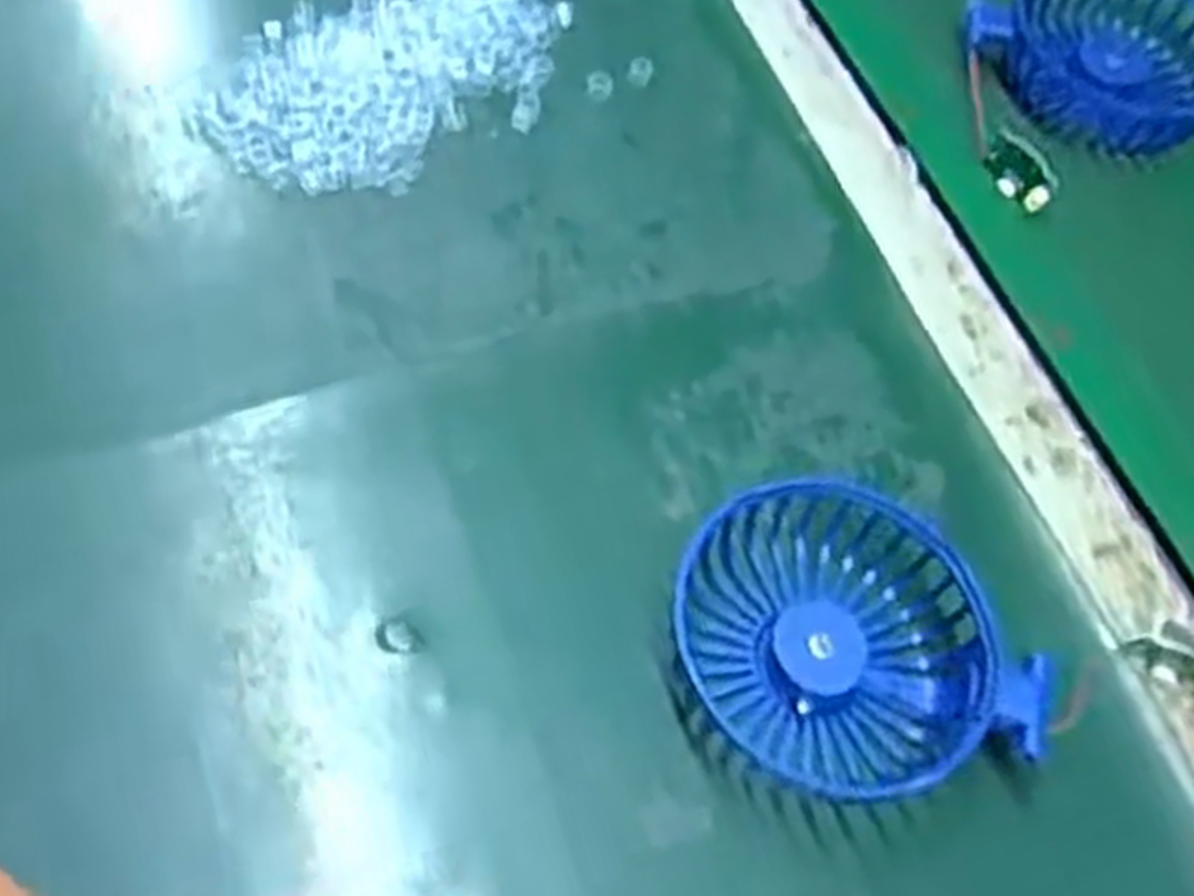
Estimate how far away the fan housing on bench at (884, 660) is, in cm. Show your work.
Endpoints: (675, 658), (1045, 658)
Actual size ≈ 10.8 cm
Size in the image = 1045 − 675 = 370 px
Focal length ≈ 1360 px
Depth = focal length × actual size / size in the image = 1360 × 10.8 / 370 = 39.7 cm
